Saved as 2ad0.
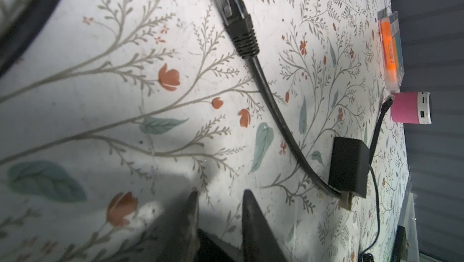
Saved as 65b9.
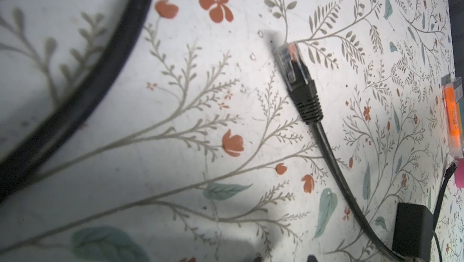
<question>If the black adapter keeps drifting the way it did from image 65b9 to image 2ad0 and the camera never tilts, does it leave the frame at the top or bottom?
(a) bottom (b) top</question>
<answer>(b)</answer>
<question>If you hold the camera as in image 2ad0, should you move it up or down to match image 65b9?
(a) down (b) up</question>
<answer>(b)</answer>
